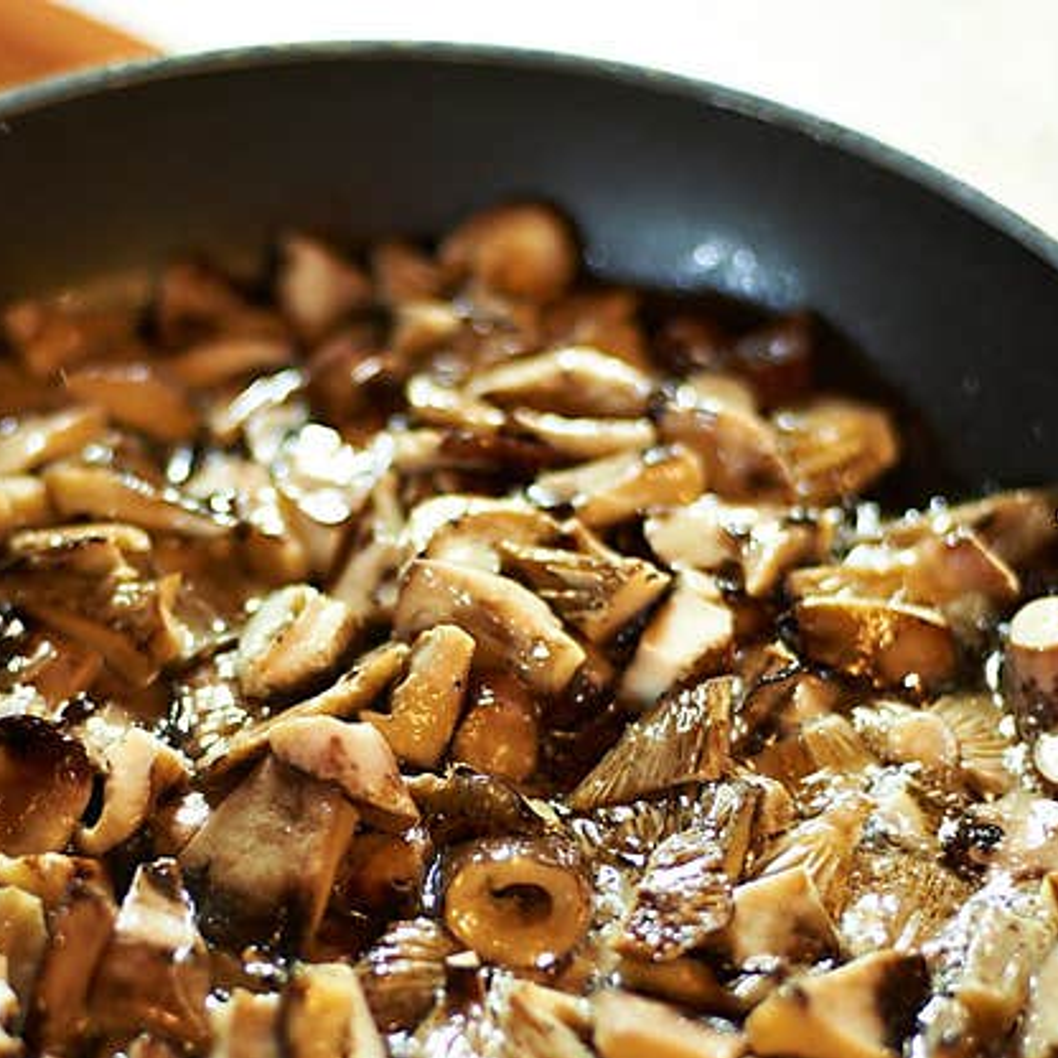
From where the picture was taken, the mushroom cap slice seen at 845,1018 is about 0.429 m away.
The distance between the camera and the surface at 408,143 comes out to 0.543 m.
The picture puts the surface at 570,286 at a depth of 0.548 m.
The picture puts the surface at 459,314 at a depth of 0.540 m.
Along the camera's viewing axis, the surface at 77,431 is 0.520 m out.
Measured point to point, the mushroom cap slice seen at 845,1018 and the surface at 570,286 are 0.173 m apart.
